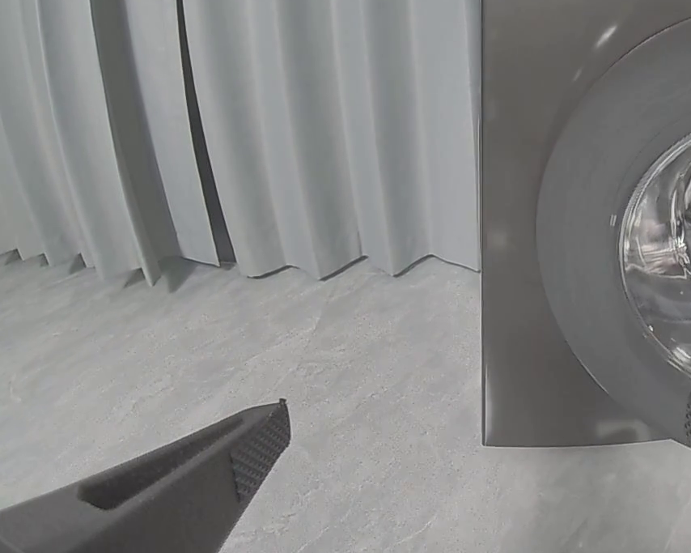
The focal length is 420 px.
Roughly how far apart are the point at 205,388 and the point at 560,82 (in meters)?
0.897

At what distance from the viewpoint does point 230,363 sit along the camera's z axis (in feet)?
3.270

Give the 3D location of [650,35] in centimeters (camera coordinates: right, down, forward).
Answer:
(27.3, -22.1, 27.7)

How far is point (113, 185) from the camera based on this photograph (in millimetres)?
1085

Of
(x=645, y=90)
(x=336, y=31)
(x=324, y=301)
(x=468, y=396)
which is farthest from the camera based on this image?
(x=324, y=301)

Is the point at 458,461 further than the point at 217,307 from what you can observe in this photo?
No

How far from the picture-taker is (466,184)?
969 millimetres

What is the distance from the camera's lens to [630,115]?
311 mm

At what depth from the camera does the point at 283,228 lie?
3.959ft

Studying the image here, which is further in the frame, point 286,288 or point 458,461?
point 286,288

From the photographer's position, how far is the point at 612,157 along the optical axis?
1.122ft

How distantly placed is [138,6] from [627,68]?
1.093 meters

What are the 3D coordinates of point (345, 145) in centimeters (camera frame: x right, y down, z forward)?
(-0.8, -32.9, 105.5)

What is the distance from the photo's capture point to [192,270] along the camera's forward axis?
4.519 feet

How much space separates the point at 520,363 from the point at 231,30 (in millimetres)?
953

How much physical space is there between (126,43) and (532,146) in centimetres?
105.7

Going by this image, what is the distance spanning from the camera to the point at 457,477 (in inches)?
26.15

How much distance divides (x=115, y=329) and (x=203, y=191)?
445mm

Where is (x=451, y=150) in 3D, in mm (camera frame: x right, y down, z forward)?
(242, -297, 947)

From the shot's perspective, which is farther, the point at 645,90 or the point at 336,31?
the point at 336,31

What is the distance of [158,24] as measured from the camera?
915mm

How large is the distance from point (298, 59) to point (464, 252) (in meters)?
0.637

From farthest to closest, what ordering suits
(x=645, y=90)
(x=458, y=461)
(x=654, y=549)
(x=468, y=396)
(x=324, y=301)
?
(x=324, y=301)
(x=468, y=396)
(x=458, y=461)
(x=654, y=549)
(x=645, y=90)
